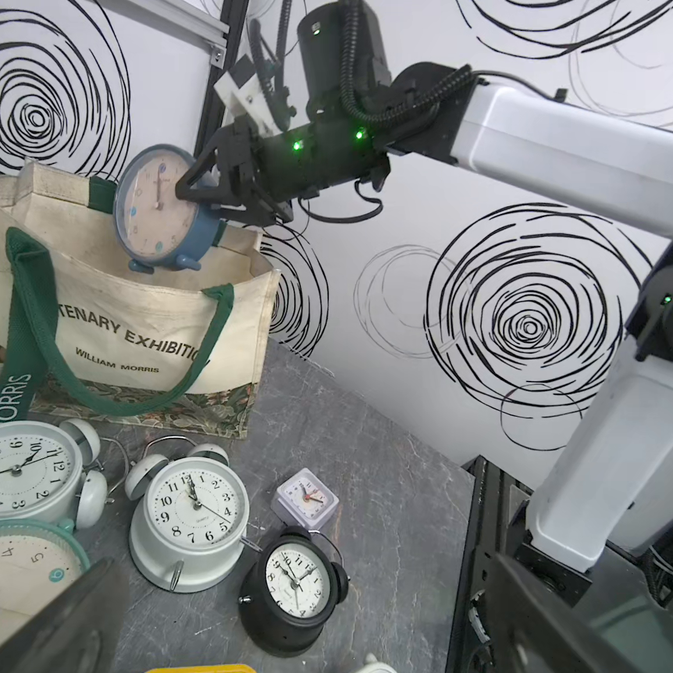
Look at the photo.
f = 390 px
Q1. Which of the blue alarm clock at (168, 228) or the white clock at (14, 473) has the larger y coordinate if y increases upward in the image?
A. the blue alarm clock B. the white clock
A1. A.

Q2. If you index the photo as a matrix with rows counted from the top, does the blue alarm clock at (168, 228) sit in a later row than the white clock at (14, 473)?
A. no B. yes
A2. A.

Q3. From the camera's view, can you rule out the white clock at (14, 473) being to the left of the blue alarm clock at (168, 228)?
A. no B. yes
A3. A.

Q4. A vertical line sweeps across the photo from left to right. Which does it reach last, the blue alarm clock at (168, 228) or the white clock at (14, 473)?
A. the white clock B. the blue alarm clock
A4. B.

